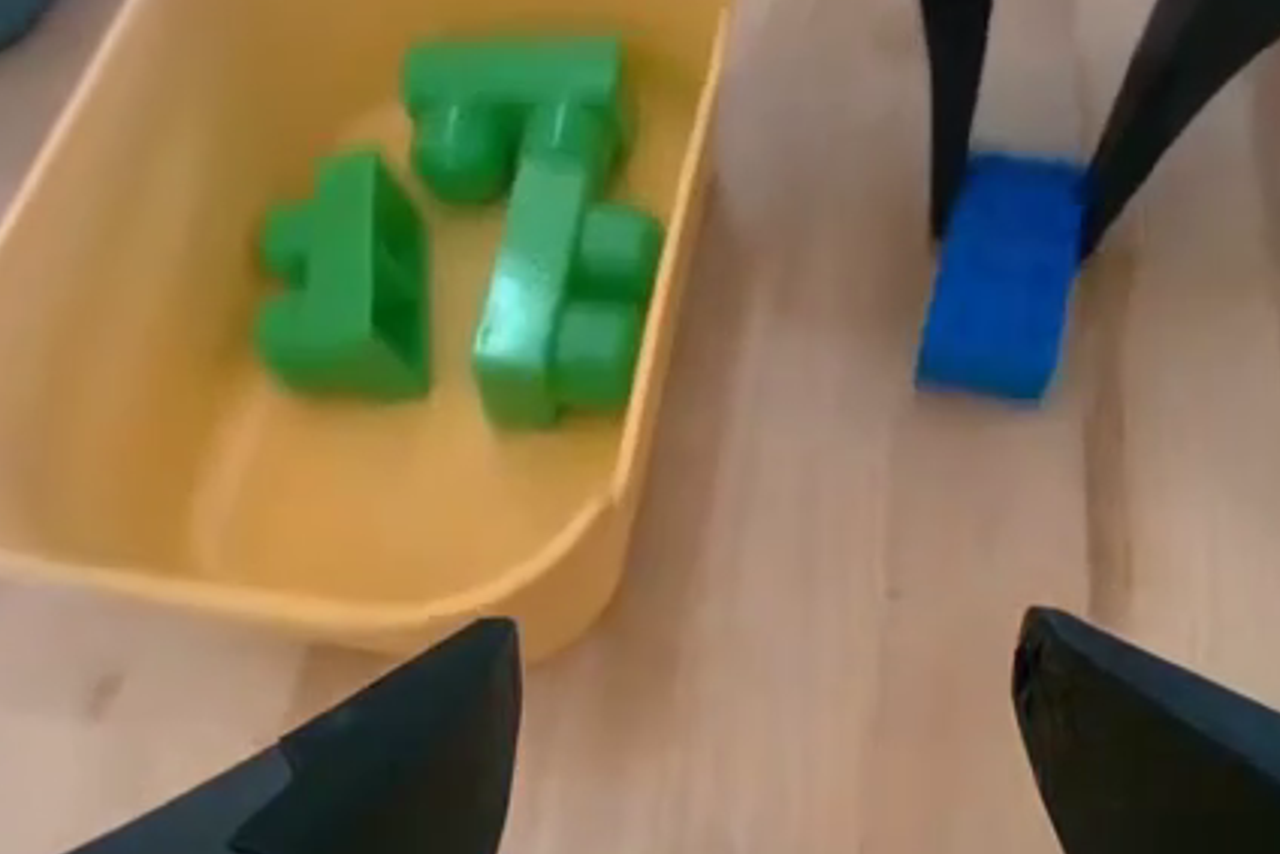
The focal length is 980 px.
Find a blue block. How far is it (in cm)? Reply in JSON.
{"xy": [1009, 254], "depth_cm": 24.9}
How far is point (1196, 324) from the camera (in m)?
0.259
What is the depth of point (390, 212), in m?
0.267
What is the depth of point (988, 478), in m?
0.248
